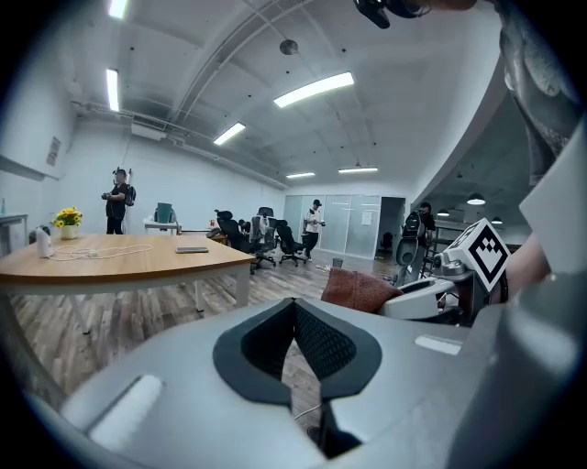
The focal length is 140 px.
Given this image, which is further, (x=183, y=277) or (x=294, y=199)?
(x=294, y=199)

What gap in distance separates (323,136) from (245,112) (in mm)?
2350

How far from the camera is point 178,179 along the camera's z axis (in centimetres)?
318.8

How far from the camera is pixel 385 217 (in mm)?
4808

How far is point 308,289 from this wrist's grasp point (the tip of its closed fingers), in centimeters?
201.2

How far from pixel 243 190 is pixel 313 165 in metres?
3.162

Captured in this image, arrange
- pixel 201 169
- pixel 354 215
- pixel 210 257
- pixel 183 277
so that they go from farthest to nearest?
1. pixel 354 215
2. pixel 201 169
3. pixel 210 257
4. pixel 183 277

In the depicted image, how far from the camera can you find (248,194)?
5.259 m

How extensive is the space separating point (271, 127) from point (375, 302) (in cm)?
466.3

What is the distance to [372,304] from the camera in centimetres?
14.9

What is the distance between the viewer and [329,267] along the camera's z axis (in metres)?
3.009

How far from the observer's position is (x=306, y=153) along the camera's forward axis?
15.778 ft

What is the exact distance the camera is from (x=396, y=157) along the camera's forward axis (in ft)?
12.559

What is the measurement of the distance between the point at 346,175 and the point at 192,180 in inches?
214.55

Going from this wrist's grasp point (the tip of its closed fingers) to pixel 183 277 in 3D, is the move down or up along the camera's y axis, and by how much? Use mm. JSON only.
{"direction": "down", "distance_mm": 112}

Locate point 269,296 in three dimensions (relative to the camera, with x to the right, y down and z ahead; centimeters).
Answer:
(-28.9, 81.5, 164.5)

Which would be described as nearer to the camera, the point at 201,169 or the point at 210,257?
the point at 210,257

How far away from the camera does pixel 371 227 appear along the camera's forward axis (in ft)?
14.874

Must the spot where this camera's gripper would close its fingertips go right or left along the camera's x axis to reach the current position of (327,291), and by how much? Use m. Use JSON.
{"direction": "right", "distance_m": 0.045}

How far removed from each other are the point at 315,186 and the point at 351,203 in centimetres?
175.0

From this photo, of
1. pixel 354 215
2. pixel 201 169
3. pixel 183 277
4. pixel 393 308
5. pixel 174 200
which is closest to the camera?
pixel 393 308

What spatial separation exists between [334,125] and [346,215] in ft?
10.311

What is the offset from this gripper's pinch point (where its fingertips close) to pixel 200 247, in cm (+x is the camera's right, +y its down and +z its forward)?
(-50.7, 3.3, 56.2)

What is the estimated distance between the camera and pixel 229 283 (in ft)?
5.967

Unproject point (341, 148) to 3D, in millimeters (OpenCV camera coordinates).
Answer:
(1687, -2845, 4157)

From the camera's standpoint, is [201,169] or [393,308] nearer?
[393,308]

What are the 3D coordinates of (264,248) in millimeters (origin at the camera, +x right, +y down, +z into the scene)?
(-540, 328, 2674)
